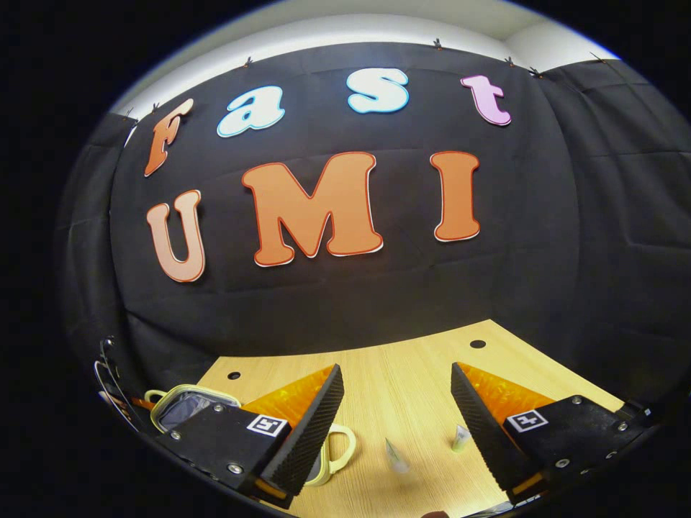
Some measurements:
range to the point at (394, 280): 64.9 centimeters
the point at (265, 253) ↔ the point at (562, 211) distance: 99.9 centimeters
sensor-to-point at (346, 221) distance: 58.6 centimeters
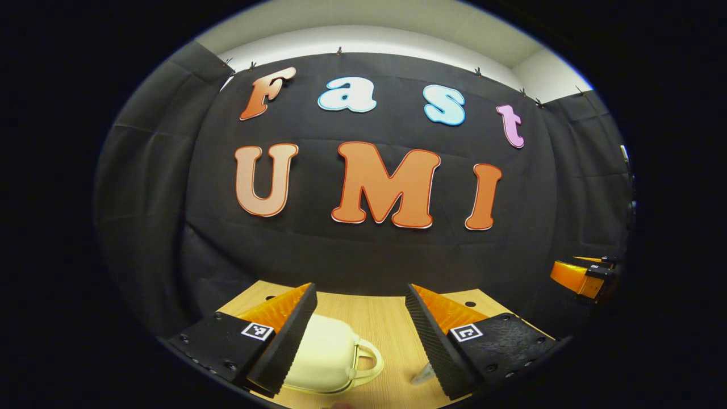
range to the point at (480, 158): 61.0 centimeters
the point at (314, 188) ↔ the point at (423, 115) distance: 53.2 centimeters
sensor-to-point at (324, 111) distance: 60.0 centimeters
